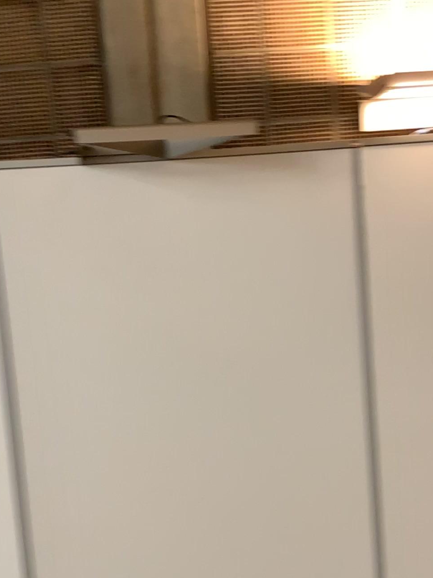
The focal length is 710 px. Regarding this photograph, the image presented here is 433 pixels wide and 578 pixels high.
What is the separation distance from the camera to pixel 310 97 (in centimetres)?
266

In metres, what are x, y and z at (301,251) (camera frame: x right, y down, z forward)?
(0.29, -0.13, 2.45)

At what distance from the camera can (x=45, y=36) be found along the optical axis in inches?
104

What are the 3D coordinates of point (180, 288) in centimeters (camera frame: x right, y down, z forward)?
(-12, 0, 242)

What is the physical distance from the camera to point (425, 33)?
8.81ft

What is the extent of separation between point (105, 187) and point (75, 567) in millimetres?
1311

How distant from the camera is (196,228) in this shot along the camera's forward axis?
7.92 ft

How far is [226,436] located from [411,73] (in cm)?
139

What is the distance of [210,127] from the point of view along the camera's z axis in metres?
2.16

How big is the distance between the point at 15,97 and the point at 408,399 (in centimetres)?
180

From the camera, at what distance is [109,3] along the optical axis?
262 centimetres

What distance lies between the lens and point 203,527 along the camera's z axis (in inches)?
97.7

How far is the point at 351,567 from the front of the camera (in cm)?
254

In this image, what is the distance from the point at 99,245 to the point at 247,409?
0.76 meters

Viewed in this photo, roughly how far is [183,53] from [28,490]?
164 centimetres

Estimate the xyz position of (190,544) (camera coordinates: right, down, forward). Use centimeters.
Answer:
(-9, 90, 248)

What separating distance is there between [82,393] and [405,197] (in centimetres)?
129

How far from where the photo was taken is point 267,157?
2.41 metres
